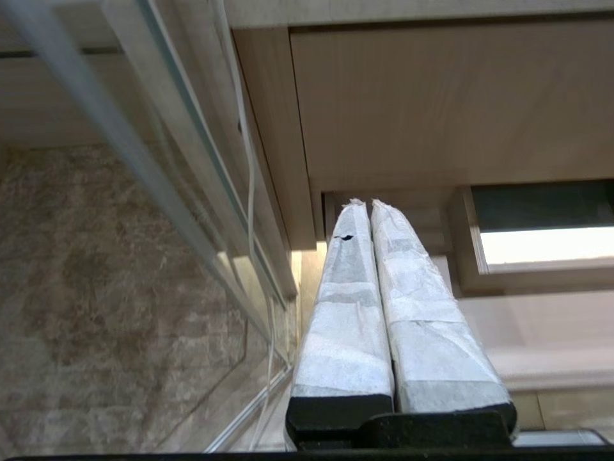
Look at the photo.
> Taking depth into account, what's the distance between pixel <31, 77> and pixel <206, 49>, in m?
About 0.810 metres.
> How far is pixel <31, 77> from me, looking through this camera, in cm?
About 97.0 centimetres.
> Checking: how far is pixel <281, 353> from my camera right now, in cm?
About 81.6 centimetres.
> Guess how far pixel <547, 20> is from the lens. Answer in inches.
About 16.3 inches.
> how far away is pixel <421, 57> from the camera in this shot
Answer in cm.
About 45.3 centimetres.
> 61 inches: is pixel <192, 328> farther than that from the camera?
No.
